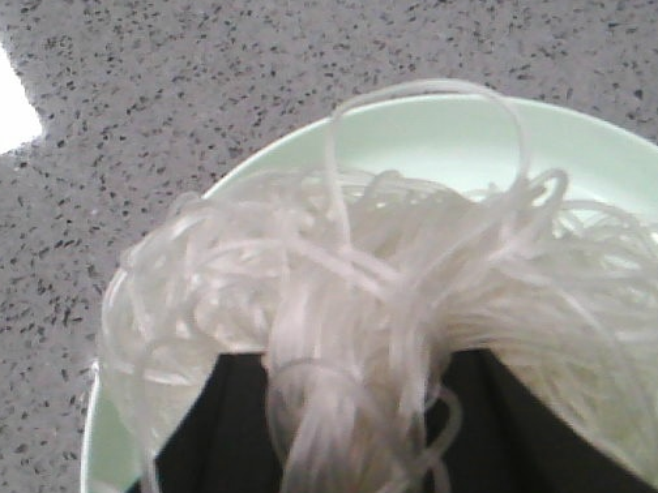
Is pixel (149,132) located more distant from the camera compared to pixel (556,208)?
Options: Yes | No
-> Yes
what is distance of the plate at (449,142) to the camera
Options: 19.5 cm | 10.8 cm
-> 19.5 cm
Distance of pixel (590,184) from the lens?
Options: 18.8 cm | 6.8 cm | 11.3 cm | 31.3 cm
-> 18.8 cm
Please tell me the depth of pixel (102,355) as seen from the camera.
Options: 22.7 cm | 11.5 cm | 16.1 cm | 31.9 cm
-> 16.1 cm
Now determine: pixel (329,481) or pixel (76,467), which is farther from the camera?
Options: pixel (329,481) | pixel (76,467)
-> pixel (76,467)
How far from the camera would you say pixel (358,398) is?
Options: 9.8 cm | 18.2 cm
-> 9.8 cm
